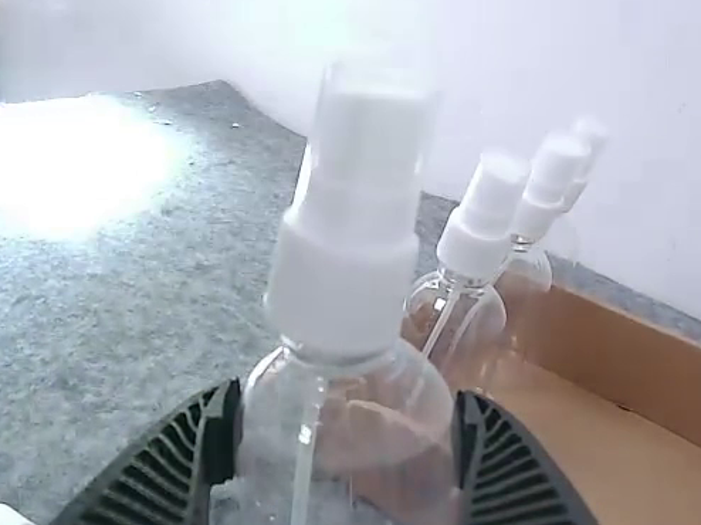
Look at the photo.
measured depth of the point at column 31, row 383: 313 millimetres
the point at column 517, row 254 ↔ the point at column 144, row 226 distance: 296 millimetres
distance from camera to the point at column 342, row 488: 125 millimetres
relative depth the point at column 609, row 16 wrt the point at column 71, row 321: 120 millimetres
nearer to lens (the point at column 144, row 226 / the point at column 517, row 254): the point at column 517, row 254
